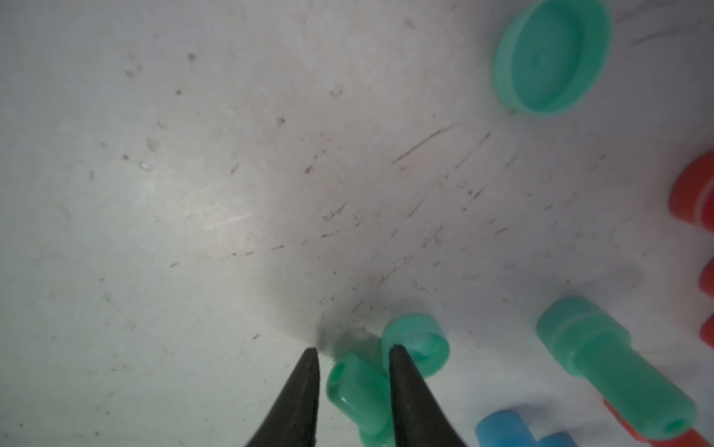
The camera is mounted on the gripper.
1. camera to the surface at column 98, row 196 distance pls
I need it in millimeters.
72 millimeters
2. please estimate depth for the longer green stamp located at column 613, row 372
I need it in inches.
3.4 inches
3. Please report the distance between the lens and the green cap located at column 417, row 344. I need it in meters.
0.101 meters
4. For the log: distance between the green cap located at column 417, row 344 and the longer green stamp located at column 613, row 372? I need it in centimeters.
6.5 centimeters
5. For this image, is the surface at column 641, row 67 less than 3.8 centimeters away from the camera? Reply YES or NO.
NO
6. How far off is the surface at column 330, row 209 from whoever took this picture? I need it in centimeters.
8.1 centimeters
